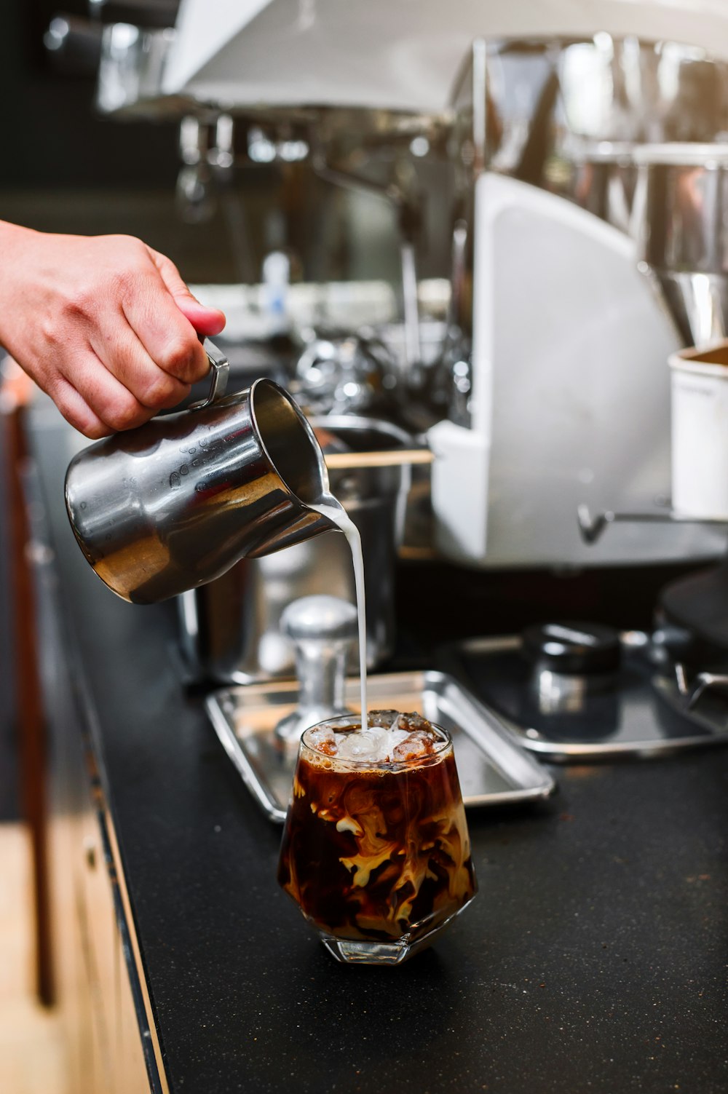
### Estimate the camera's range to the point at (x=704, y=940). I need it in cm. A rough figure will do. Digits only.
78

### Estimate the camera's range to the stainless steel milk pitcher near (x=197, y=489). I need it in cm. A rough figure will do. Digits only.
78

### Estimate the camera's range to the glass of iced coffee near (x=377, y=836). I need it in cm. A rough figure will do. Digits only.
73

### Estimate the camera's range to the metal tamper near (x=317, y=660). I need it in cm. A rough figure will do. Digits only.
95

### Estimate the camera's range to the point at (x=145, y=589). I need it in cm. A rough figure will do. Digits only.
81

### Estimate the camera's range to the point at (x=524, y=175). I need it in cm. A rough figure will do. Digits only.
108

